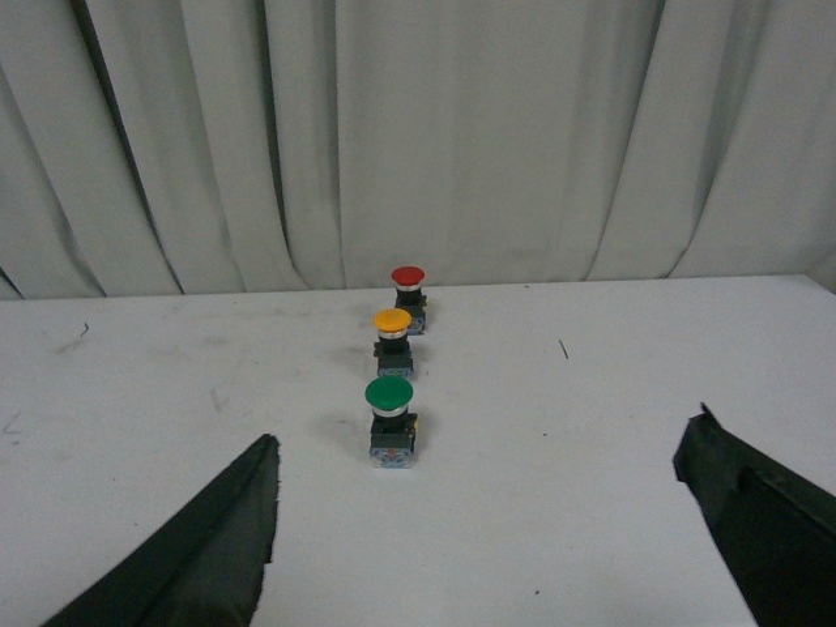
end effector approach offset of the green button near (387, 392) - 10.1 in
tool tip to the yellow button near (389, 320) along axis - 14.2 in
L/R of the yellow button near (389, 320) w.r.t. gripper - left
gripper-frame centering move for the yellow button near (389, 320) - left 1.5 in and down 7.2 in
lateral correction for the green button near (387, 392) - left
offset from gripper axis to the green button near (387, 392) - left 1.3 in and down 7.5 in
